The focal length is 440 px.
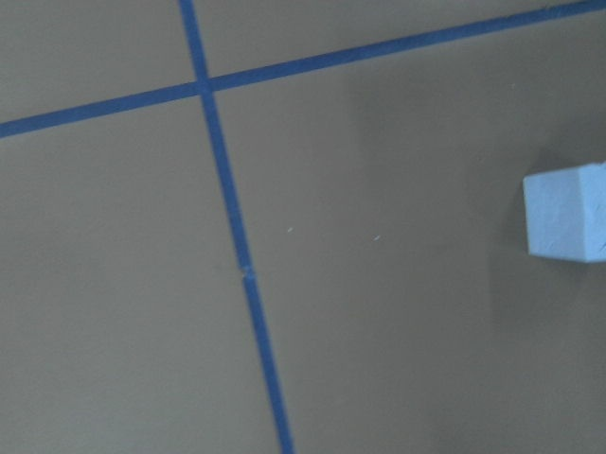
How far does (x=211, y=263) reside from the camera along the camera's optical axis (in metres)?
0.324

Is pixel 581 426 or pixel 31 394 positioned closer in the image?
pixel 31 394

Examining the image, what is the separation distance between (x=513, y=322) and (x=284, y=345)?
181 millimetres

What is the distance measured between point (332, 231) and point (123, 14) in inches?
8.54

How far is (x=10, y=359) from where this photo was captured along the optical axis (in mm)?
314

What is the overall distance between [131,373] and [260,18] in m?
0.276

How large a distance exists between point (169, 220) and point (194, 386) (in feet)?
0.406

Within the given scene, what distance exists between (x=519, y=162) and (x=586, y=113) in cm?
6.7

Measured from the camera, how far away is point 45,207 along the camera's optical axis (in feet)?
1.026

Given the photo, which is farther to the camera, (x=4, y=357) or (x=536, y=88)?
(x=536, y=88)

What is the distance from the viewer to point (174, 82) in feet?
1.044

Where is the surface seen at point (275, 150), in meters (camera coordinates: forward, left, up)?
(0.326, 0.021, 0.058)

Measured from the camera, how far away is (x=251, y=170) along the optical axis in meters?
0.325

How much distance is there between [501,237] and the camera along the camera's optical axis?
0.343 metres

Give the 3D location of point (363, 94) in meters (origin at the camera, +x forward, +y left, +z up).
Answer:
(0.330, -0.045, 0.102)

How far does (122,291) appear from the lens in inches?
12.57

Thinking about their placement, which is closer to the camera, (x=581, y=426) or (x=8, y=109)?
(x=8, y=109)

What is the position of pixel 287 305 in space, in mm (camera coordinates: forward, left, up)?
(330, 12, -57)

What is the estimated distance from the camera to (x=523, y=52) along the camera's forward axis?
1.115 feet

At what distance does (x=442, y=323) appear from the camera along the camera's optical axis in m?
0.341
